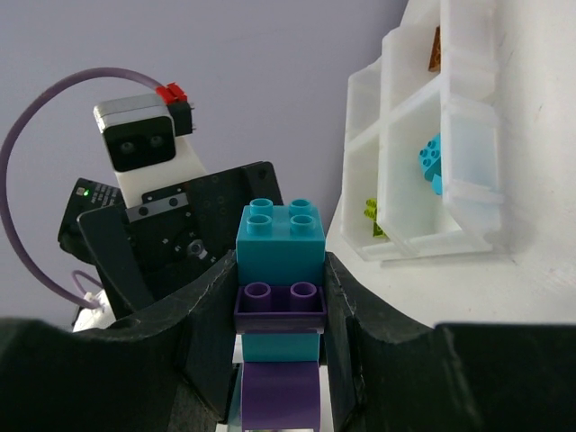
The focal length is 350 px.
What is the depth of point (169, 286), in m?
0.232
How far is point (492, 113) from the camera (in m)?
0.390
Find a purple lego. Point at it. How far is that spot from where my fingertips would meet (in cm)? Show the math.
Where the fingertips would meet: at (282, 258), depth ≈ 14.9 cm
Purple lego: at (281, 391), depth ≈ 14.0 cm
Forward = object depth - fingertip depth = 14.0 - 14.9 = -0.9 cm
Right of the fingertips ≈ 0.0 cm
Down from the fingertips ≈ 5.2 cm
Distance = sqrt(forward^2 + right^2 + down^2) = sqrt((-0.9)^2 + 0.0^2 + 5.2^2) = 5.3 cm
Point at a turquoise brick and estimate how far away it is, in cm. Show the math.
Position in the image: (281, 240)
Edge pixels: (237, 242), (324, 242)
Size in the image = 324 - 237 = 87 px
True size ≈ 3.1 cm
Distance = focal length * true size / size in the image = 350 * 3.1 / 87 = 12.5 cm
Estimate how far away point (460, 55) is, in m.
0.384
